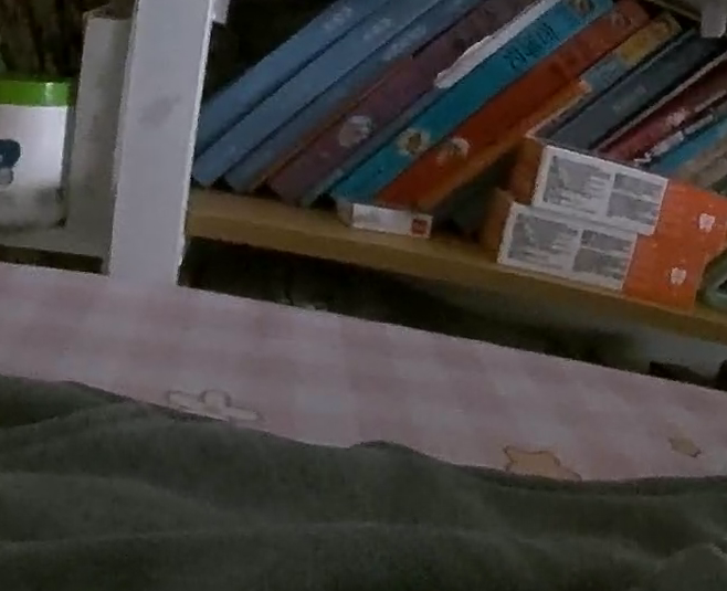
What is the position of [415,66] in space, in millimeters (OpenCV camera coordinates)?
(36, -149, 522)

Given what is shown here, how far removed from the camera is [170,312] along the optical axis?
418 mm

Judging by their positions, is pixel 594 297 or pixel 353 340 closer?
pixel 353 340

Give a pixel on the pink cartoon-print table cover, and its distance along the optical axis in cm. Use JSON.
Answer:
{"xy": [6, 327], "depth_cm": 35.8}

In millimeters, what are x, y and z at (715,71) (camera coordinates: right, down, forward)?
(251, -165, 535)

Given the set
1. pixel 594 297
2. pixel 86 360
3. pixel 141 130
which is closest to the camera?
pixel 86 360

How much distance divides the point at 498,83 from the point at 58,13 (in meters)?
0.359

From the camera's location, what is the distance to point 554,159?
0.484 meters

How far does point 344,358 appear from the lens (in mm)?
406

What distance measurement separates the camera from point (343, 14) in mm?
514

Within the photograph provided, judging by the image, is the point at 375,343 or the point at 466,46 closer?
the point at 375,343

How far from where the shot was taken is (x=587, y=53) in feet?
1.743

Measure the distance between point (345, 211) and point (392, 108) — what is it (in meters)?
0.077

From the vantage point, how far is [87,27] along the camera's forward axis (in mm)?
480

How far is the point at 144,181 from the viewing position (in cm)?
44.0

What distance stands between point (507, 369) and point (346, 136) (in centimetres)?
18.6

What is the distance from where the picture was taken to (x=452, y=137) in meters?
0.536

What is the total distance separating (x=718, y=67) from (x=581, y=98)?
0.369ft

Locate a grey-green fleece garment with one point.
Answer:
[249, 558]
